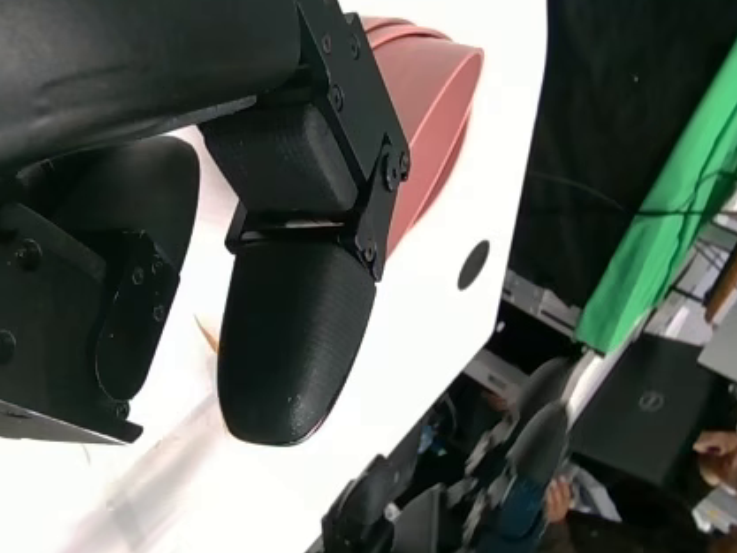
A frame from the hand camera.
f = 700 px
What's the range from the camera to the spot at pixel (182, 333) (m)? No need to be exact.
About 0.39 m
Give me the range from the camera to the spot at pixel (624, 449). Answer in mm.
About 1578 mm
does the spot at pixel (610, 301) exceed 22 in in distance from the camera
Yes
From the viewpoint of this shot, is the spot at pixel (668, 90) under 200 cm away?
Yes
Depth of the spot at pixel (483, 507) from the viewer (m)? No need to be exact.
About 0.31 m
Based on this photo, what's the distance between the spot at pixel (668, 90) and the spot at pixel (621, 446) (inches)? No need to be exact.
About 37 in
